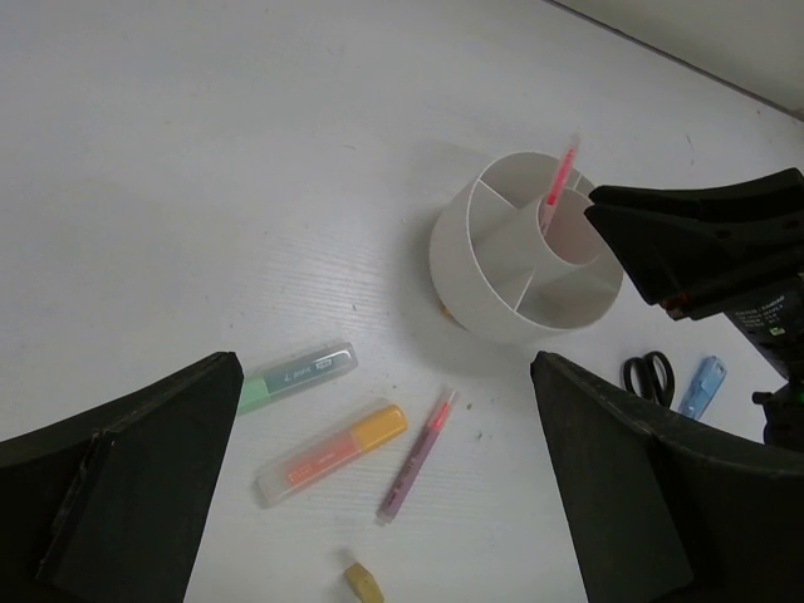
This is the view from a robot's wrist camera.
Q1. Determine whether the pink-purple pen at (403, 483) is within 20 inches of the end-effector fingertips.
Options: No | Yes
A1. Yes

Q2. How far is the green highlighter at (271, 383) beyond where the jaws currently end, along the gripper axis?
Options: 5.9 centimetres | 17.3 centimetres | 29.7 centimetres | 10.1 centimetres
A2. 10.1 centimetres

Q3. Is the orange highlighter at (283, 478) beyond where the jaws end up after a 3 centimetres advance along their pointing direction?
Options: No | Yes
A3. Yes

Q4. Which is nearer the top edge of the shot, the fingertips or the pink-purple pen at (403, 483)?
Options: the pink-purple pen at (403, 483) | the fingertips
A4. the fingertips

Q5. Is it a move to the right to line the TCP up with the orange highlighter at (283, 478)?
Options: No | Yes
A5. No

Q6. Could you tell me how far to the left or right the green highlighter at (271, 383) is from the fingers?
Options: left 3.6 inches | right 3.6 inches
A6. left 3.6 inches

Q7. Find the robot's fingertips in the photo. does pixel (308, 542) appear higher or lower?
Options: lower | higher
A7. lower

